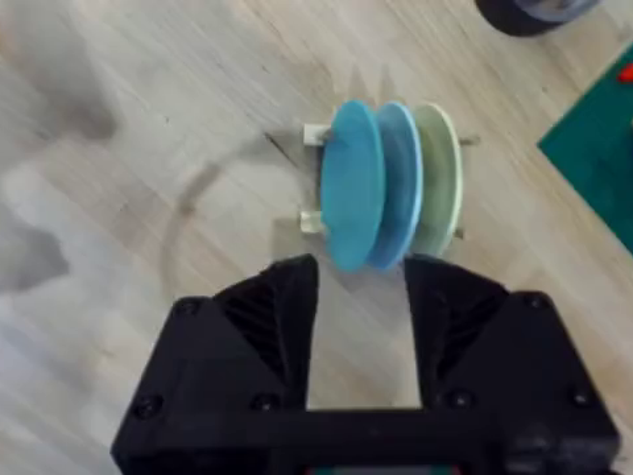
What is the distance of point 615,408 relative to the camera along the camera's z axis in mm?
453

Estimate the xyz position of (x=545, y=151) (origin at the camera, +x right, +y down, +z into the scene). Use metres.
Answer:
(0.196, -0.074, 0.397)

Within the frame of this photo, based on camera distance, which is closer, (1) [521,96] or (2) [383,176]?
(2) [383,176]

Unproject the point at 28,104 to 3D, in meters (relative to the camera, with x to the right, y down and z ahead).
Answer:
(-0.202, -0.094, 0.357)

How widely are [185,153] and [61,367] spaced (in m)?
0.193

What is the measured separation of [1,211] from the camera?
0.369 meters

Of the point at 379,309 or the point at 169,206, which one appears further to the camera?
the point at 379,309

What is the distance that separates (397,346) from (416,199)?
0.626 feet

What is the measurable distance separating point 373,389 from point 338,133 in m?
0.228

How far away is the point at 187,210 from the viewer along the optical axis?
1.250ft

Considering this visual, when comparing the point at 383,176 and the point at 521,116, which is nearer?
the point at 383,176

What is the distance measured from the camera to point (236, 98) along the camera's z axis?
14.52 inches

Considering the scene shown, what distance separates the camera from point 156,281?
38.9 centimetres

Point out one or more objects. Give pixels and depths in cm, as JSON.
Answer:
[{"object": "dish rack", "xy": [311, 136], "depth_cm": 36.1}]

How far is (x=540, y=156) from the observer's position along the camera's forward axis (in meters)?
0.399

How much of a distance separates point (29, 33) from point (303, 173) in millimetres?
211

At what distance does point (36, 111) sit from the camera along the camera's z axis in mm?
359

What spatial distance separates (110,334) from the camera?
0.393 m
